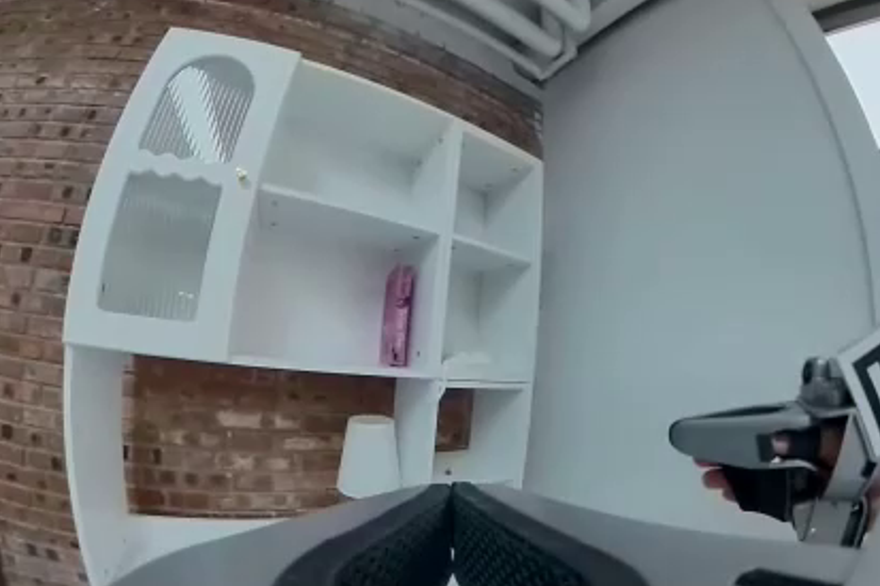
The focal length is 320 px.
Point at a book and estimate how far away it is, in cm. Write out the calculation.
Location: (401, 318)
Edges: (392, 367), (403, 265)
Span in the image = √((403 − 392)² + (367 − 265)²) = 103 px
Physical span ≈ 24.0 cm
Depth = focal length × physical span ÷ span in the image = 320 × 24.0 ÷ 103 = 74.6 cm
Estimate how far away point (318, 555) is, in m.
0.065
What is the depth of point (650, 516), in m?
0.791
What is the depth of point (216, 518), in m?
0.681
